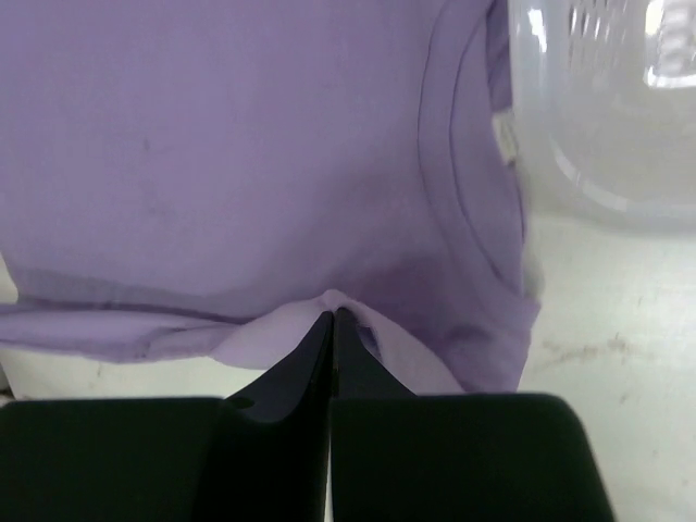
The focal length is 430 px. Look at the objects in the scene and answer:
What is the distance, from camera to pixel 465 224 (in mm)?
246

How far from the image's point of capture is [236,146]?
1.008ft

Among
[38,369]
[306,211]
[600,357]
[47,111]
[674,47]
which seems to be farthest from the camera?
[38,369]

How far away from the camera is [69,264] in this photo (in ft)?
1.539

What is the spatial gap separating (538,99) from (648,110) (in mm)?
48

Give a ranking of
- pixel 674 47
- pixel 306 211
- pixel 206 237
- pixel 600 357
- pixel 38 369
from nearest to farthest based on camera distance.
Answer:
pixel 674 47 → pixel 600 357 → pixel 306 211 → pixel 206 237 → pixel 38 369

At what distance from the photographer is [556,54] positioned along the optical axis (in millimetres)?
204

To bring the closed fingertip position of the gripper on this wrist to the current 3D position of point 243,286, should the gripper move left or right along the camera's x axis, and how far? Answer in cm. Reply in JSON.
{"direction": "left", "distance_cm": 8.3}

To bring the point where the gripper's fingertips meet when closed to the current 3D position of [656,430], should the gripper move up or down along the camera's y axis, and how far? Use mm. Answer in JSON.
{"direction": "down", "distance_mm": 74}

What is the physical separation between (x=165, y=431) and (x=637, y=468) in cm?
30.5

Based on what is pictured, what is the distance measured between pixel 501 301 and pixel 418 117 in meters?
0.117

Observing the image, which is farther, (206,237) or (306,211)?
(206,237)

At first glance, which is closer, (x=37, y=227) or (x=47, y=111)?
(x=47, y=111)

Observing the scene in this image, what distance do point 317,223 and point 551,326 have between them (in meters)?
0.162

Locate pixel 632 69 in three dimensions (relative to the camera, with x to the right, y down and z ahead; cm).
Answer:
(12.9, -9.0, 19.3)

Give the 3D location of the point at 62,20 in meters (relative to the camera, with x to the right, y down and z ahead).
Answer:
(-0.240, -0.205, 0.354)

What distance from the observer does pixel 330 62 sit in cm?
25.6

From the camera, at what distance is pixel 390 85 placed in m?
0.243

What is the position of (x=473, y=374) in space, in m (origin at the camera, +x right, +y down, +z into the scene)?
(0.080, 0.071, 0.275)

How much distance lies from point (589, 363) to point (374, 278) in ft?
0.454

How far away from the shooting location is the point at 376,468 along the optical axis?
0.030m

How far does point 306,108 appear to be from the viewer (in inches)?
10.74

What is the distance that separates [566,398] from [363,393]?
0.226 metres

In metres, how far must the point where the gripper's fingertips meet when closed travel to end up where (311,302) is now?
0.172

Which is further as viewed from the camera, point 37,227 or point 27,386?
point 27,386

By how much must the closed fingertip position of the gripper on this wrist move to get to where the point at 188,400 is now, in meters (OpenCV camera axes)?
(-0.008, -0.008, -0.115)

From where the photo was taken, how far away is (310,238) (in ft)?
1.000
